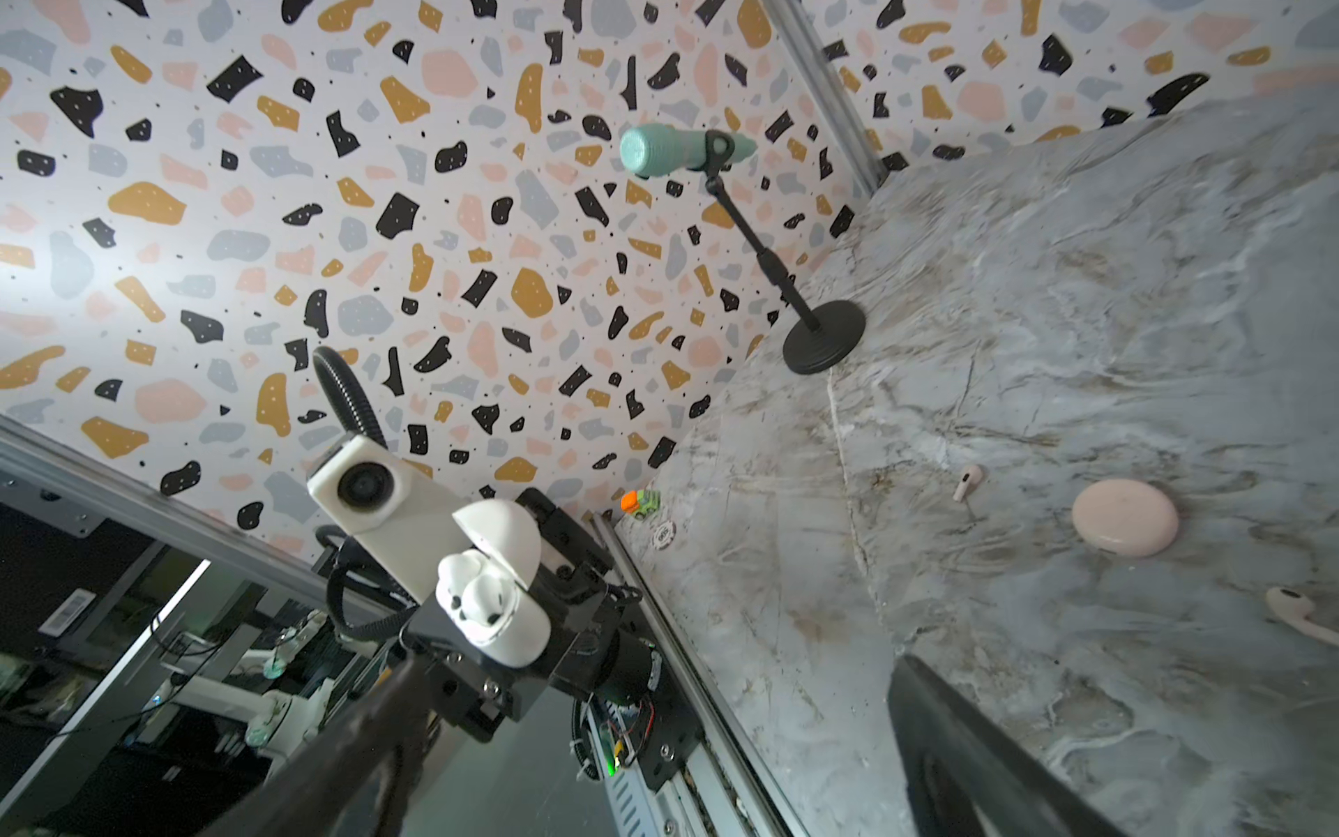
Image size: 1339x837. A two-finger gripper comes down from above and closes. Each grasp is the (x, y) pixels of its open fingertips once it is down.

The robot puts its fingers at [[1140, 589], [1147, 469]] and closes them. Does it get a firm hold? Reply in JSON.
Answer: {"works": true}

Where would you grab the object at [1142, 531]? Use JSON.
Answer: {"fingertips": [[1058, 533], [1202, 515]]}

